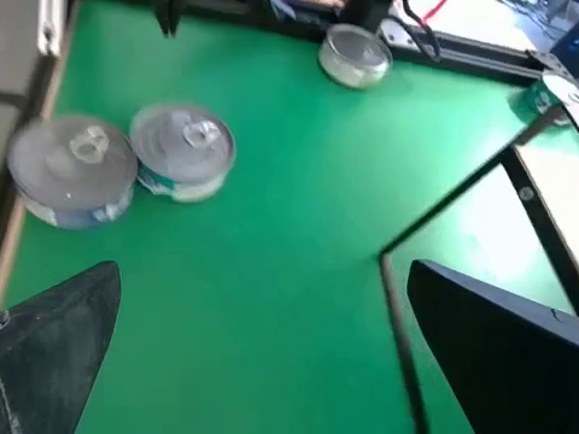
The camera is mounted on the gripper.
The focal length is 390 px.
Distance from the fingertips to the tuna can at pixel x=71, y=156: 234 millimeters.
